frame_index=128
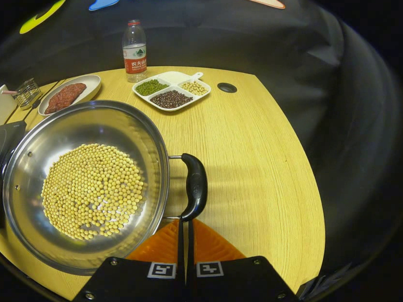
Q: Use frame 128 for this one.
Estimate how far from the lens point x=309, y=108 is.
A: Roughly 19.6 in
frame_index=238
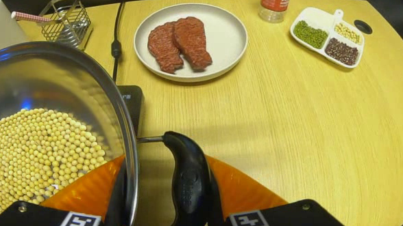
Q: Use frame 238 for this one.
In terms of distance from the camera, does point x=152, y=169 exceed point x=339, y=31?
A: Nope
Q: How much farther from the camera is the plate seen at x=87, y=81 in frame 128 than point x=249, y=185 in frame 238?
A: 9.2 in
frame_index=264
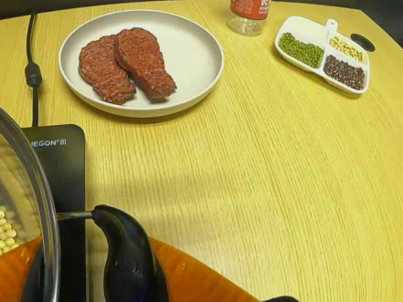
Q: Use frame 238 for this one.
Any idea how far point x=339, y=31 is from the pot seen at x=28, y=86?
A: Roughly 22.3 in
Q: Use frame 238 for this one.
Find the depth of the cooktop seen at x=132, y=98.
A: Roughly 11.2 in
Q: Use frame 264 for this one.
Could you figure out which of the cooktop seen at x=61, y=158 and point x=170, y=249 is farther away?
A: The cooktop seen at x=61, y=158
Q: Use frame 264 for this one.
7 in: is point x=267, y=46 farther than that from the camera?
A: Yep
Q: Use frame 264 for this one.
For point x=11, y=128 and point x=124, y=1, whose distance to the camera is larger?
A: Point x=124, y=1
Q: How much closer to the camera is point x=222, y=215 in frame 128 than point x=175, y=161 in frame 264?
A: 4.5 in
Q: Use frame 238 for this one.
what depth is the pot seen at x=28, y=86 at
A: Roughly 7.1 in
